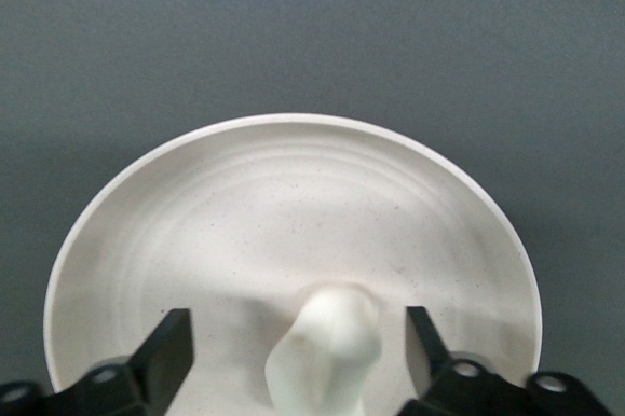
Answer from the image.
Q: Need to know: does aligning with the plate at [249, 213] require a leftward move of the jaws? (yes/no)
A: Yes
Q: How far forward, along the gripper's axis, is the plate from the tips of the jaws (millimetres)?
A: 15
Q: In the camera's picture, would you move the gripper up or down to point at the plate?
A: up
